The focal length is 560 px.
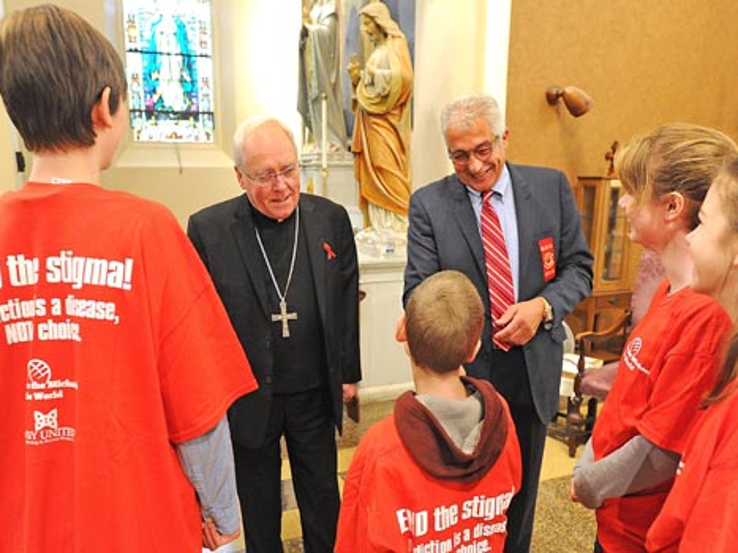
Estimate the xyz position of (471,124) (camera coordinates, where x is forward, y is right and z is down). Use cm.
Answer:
(160, 30, -44)

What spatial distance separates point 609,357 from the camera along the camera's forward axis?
3.91 meters

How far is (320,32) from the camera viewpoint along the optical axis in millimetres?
4448

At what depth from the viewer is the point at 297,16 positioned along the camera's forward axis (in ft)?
18.0

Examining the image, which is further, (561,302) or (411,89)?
(411,89)

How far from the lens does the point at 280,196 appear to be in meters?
1.65

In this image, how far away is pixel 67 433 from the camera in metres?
0.97

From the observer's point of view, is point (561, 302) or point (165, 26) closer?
point (561, 302)

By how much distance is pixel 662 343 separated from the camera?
100cm

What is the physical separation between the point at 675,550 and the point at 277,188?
4.18ft

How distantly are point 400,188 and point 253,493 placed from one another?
7.86 ft

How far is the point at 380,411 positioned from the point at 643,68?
3122 millimetres

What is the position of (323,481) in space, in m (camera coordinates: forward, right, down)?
(1.83, -0.15, 0.66)

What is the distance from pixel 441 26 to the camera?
3.66 metres

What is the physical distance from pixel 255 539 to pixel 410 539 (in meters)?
0.89

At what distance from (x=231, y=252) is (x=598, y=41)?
3303mm

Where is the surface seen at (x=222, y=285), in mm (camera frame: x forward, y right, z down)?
(1679, -432, 26)

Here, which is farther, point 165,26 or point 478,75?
point 165,26

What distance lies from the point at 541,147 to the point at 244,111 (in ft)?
10.8

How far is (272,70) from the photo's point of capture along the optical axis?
5.69 meters

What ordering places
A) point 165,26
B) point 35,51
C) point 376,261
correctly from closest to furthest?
point 35,51 → point 376,261 → point 165,26

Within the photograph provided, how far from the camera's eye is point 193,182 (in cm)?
569

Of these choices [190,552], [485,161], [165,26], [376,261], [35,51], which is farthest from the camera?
[165,26]
